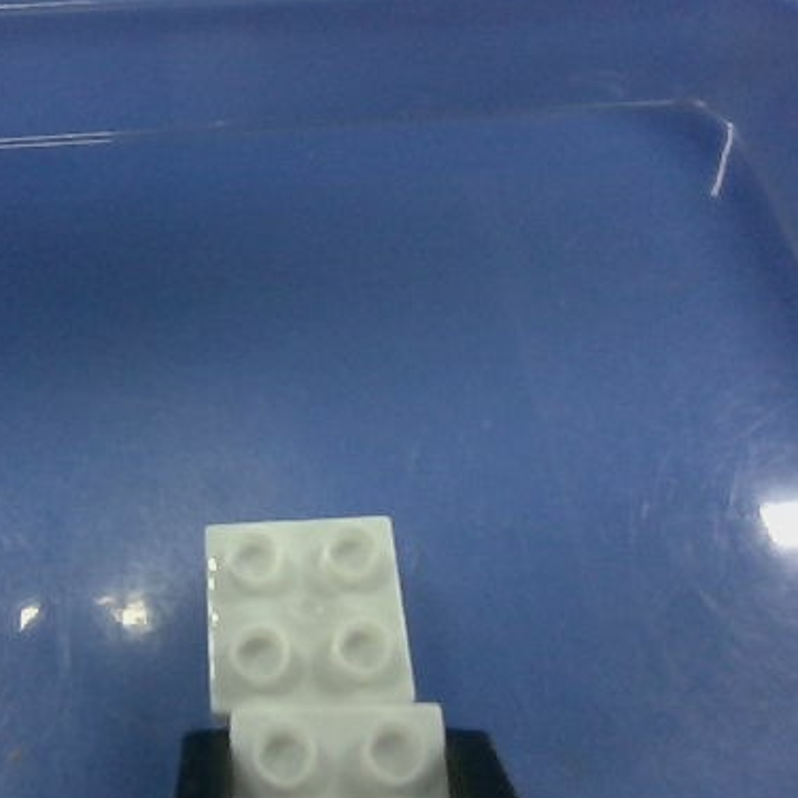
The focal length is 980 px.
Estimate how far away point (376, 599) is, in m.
0.158
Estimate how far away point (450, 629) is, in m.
0.179
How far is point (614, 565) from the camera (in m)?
0.185
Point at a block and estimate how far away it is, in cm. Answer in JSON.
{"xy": [304, 595], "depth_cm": 15.9}
